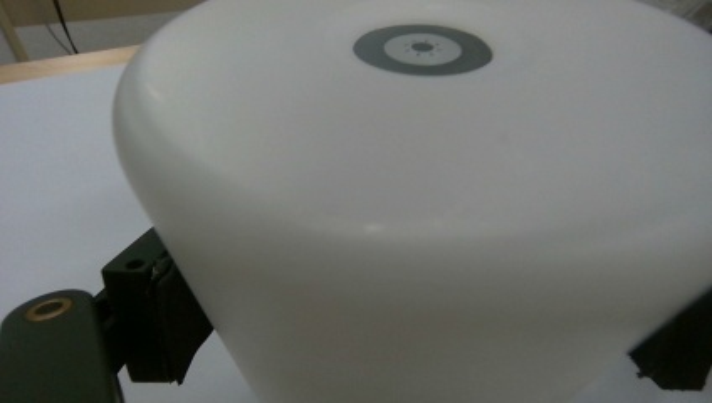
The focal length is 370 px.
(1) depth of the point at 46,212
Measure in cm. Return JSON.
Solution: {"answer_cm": 19.5}
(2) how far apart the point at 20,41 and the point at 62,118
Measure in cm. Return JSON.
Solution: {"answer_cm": 143.8}
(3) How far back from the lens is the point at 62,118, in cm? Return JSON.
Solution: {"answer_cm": 25.7}
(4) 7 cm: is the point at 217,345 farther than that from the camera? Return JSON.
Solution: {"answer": true}
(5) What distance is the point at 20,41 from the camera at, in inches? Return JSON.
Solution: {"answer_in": 48.7}
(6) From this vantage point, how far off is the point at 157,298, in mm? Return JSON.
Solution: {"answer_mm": 69}
